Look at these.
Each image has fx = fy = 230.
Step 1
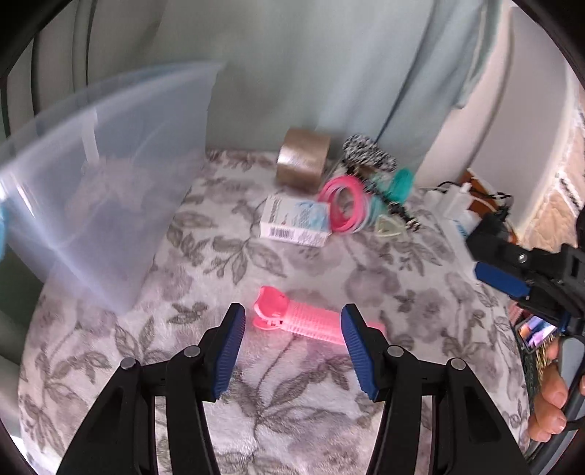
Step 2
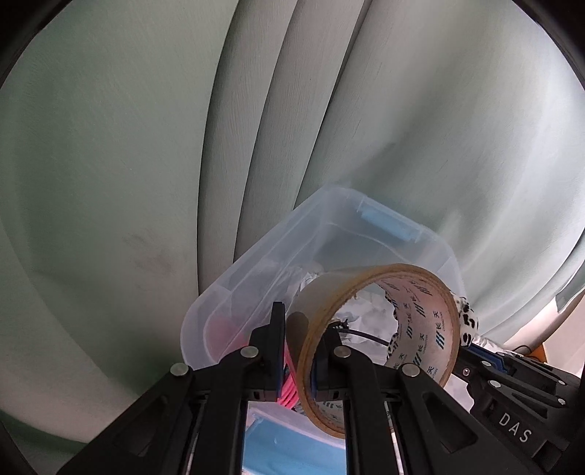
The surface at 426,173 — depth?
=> 21.8cm, roughly.
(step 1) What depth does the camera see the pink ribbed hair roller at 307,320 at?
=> Depth: 16.6cm.
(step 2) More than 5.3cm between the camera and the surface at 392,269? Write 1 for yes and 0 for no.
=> 1
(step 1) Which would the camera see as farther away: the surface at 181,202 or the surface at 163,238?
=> I think the surface at 181,202.
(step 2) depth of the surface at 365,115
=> It's 19.8cm away.
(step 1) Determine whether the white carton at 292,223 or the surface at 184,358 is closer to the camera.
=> The surface at 184,358, by the look of it.
